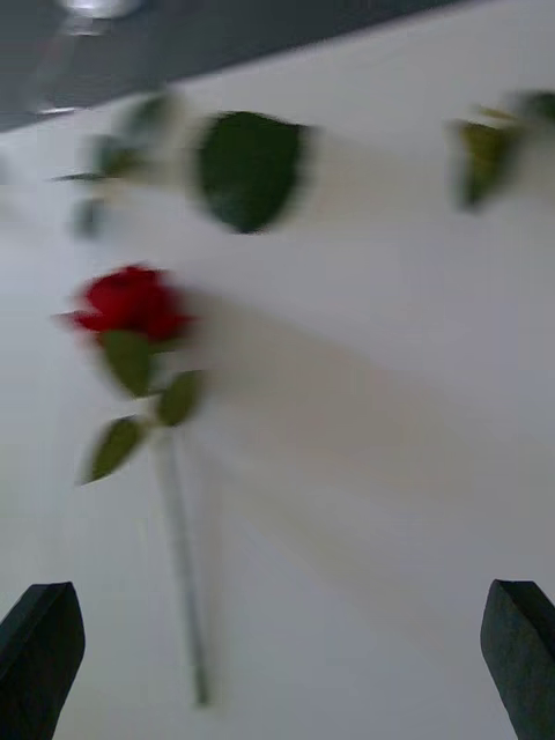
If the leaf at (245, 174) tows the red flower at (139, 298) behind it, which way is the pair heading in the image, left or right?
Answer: right
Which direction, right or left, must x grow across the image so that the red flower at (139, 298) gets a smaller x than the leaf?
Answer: right
